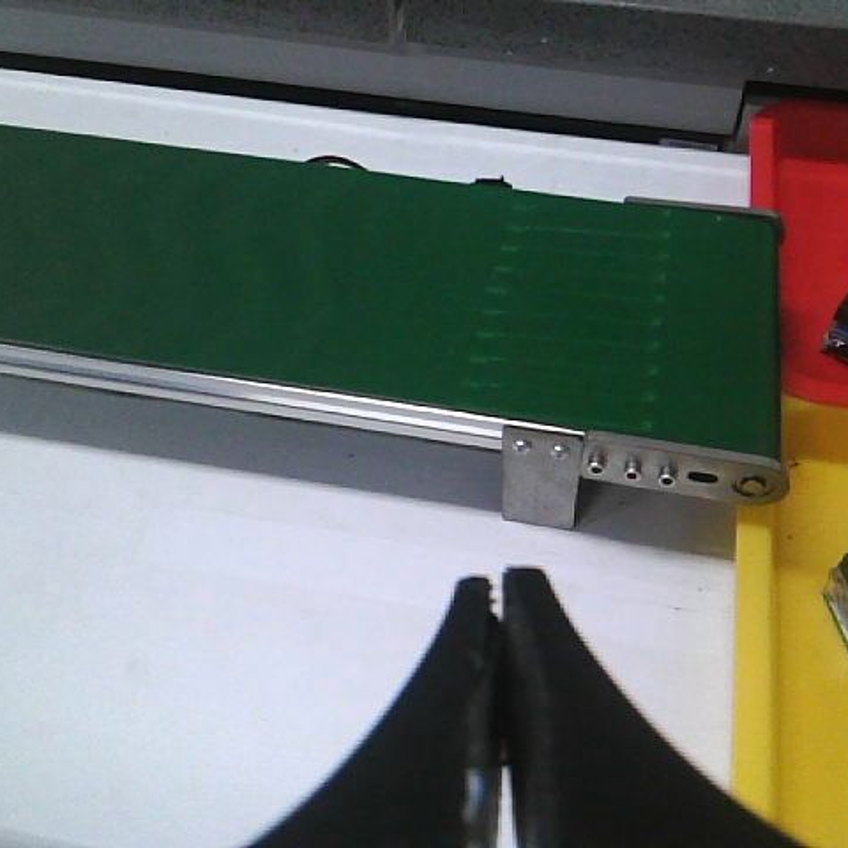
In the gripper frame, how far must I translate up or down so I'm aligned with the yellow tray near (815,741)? 6.6 inches down
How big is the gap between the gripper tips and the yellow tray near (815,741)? 10.5 inches
